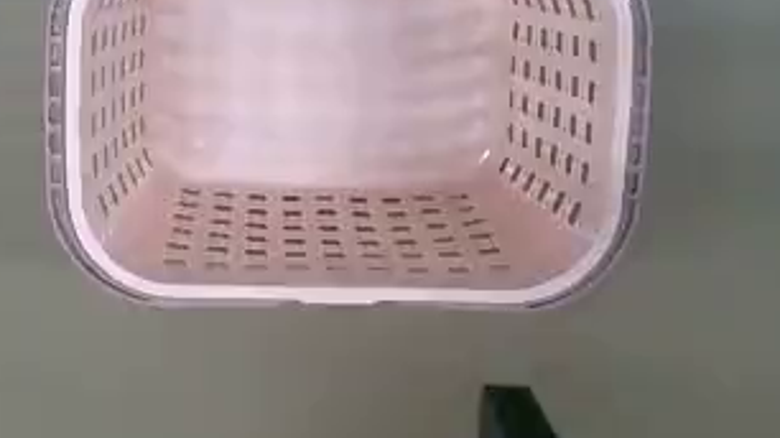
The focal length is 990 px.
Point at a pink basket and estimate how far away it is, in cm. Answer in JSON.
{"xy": [327, 110], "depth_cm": 66.7}
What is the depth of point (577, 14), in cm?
53.1
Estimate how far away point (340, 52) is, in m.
0.66
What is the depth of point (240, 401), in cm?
70.2
